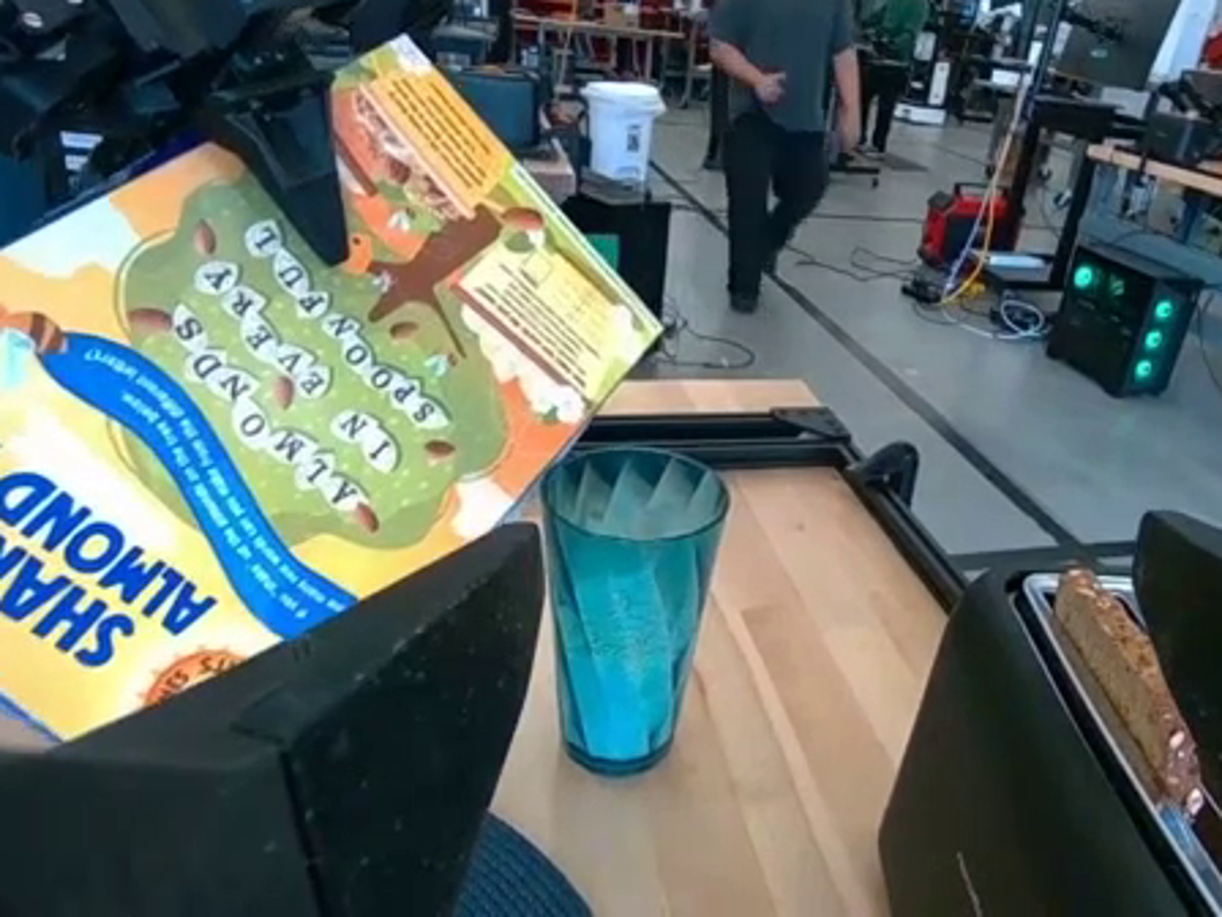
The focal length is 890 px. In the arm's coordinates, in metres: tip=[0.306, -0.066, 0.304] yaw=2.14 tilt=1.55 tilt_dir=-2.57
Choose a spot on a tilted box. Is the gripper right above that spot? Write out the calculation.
Tilted box: at (225, 372)
Going straight down, the gripper lands: below the image
Offset right in the image ≈ -0.202 m
Offset up in the image ≈ 0.223 m
Image right, in the arm's axes = (cos(yaw), sin(yaw)) = (cos(2.14), sin(2.14)) = (-0.539, 0.842)
Image up, in the arm's axes = (-sin(yaw), cos(yaw)) = (-0.842, -0.539)
Move = offset right × image right + offset up × image up = -0.202 × (-0.539, 0.842) + 0.223 × (-0.842, -0.539) = (-0.079, -0.290) m
Goal = tip + move = (0.306, -0.066) + (-0.079, -0.290) = (0.227, -0.356) m
Length of the move = √((-0.079)² + (-0.290)²) = 0.301 m
Lined up (within 0.02 m)? 0.301 ≥ 0.02, so no
